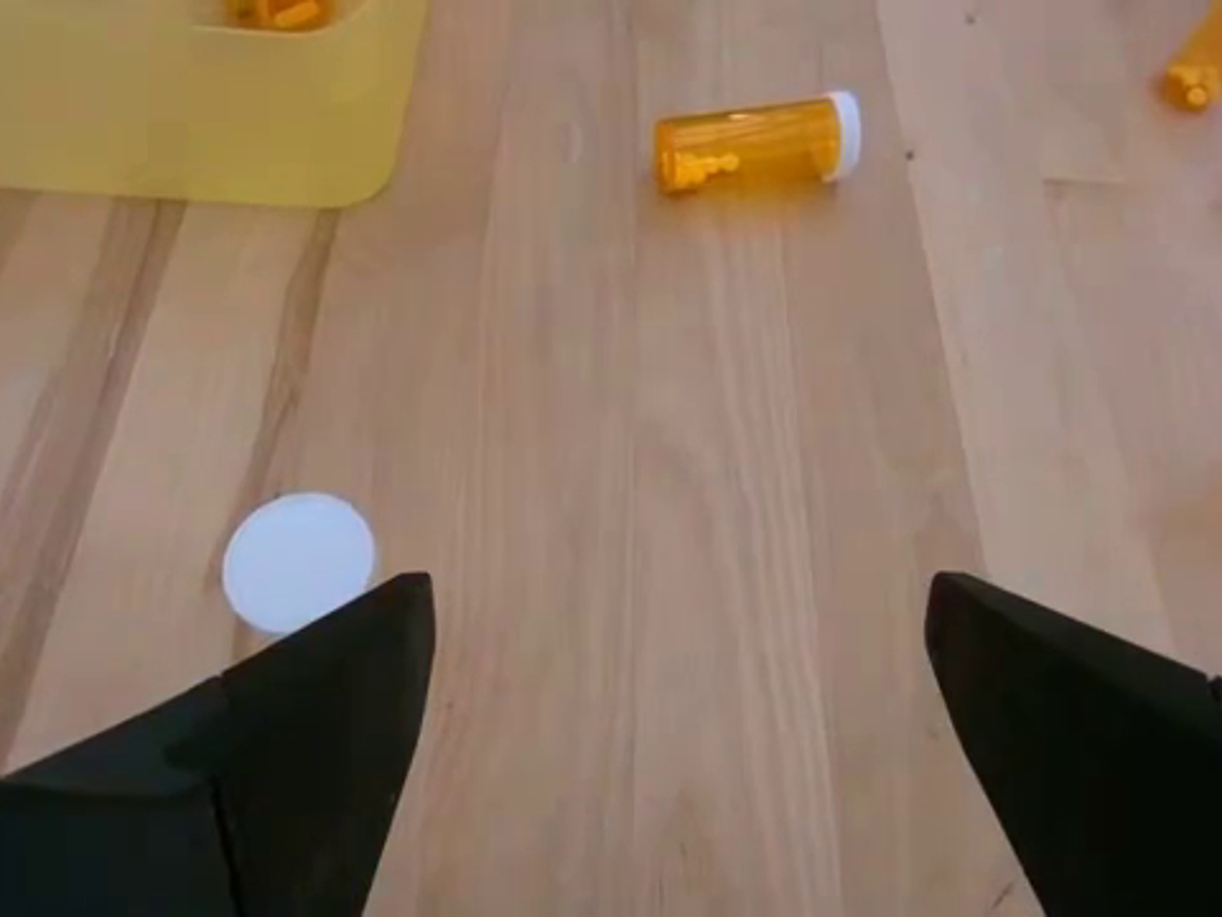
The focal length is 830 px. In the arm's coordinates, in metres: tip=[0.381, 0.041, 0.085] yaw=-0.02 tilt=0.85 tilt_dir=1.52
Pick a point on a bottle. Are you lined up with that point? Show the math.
Bottle: pixel (790, 141)
Where the gripper would land if it went straight down: (630, 732)
Offset right in the picture ≈ 0.051 m
Offset up in the picture ≈ 0.176 m
Picture right, in the arm's axes = (cos(yaw), sin(yaw)) = (cos(-0.02), sin(-0.02)) = (1.000, -0.020)
Picture up, in the arm's axes = (-sin(yaw), cos(yaw)) = (0.020, 1.000)
Move = offset right * picture right + offset up * picture up = 0.051 * (1.000, -0.020) + 0.176 * (0.020, 1.000) = (0.055, 0.175) m
Target = tip + move = (0.381, 0.041) + (0.055, 0.175) = (0.436, 0.216) m
Distance to move = sqrt(0.055^2 + 0.175^2) = 0.183 m
Lined up (within 0.02 m)? 0.183 >= 0.02, so no
